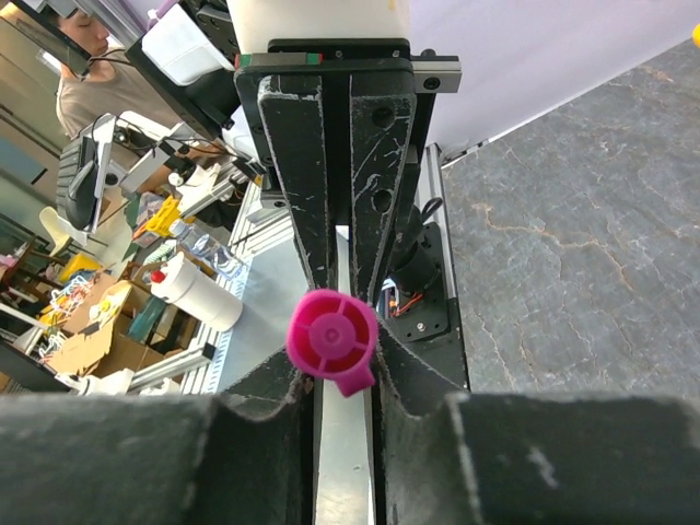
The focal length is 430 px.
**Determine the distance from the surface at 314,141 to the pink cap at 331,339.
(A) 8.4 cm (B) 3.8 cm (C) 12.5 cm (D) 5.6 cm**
(A) 8.4 cm

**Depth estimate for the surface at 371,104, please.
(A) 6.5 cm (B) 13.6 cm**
(B) 13.6 cm

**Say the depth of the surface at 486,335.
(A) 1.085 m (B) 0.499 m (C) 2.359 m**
(B) 0.499 m

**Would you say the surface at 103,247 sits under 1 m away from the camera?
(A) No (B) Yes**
(A) No

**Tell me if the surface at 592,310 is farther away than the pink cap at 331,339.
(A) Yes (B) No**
(A) Yes

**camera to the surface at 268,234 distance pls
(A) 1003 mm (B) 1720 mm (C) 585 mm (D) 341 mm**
(A) 1003 mm

